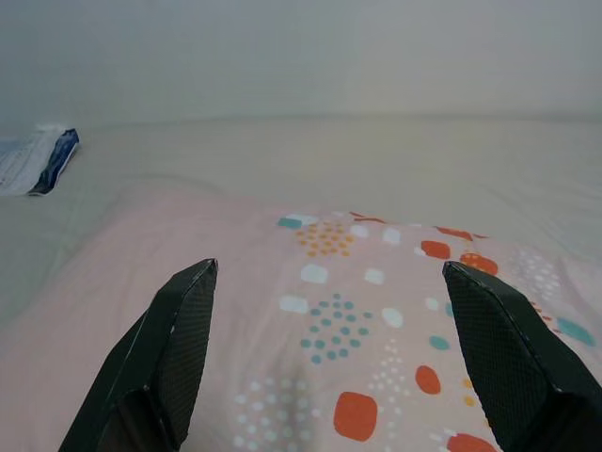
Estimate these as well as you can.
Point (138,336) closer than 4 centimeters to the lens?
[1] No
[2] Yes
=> 1
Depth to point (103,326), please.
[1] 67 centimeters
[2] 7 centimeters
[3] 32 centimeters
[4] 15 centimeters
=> 3
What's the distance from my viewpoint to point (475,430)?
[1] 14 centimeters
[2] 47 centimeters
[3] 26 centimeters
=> 3
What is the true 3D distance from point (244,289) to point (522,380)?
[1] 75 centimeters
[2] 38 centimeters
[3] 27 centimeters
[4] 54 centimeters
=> 3
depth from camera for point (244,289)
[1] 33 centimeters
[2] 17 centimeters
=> 1
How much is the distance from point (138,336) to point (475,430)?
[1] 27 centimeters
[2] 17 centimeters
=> 1
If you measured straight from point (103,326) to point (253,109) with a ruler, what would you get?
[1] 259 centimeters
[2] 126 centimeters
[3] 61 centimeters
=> 3
